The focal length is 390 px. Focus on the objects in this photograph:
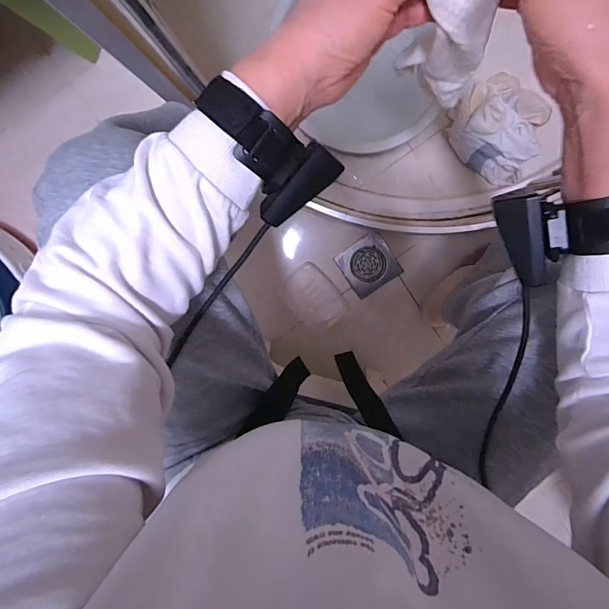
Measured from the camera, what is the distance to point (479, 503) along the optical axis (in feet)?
0.78

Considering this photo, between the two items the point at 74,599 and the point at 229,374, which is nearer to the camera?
the point at 74,599

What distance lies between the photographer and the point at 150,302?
25.3cm

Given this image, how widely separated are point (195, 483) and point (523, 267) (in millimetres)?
259

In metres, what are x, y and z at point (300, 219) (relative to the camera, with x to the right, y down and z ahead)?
(-0.007, -0.162, 0.725)

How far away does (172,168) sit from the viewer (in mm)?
232

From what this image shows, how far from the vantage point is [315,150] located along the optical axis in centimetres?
27.0

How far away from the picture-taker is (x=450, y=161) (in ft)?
2.29

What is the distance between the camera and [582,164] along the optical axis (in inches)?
9.30

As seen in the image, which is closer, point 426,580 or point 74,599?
point 74,599

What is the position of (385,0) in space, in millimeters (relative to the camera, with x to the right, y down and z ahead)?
(46, -170, 207)

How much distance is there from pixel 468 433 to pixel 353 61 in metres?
0.33

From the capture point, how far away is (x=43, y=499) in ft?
0.49

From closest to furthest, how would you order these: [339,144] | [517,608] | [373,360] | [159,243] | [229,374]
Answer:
[517,608] → [159,243] → [229,374] → [339,144] → [373,360]

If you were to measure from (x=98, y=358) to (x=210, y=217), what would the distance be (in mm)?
104

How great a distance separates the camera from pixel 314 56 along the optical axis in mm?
218

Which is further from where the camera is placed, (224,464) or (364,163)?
(364,163)

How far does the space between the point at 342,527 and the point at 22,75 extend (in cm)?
89.4

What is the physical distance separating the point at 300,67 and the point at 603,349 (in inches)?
10.42

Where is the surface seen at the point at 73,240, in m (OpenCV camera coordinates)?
(-0.138, -0.039, 0.237)

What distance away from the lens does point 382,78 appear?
0.60m

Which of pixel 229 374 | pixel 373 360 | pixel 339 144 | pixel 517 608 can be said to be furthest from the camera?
pixel 373 360

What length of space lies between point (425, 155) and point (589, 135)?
1.666 ft
